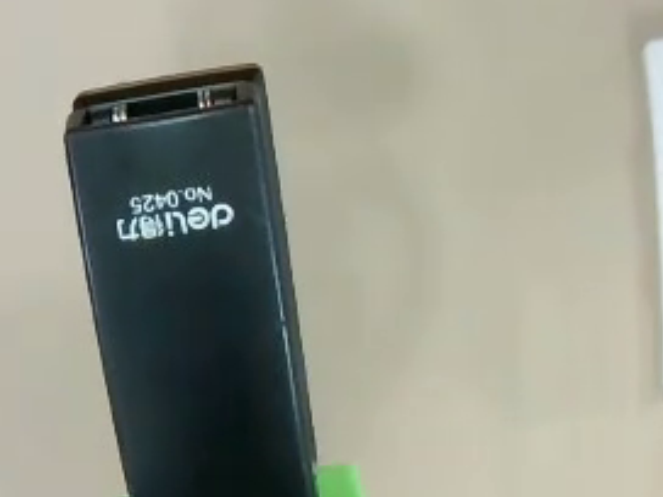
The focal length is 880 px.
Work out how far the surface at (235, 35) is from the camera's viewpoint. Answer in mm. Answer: About 427 mm.
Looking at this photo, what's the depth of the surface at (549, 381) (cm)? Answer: About 48.3 cm.
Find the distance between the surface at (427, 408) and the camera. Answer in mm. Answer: About 482 mm.
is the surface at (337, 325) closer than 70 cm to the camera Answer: Yes.
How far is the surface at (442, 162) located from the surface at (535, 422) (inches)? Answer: About 6.2 in.
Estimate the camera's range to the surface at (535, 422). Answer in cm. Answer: About 48.9 cm.
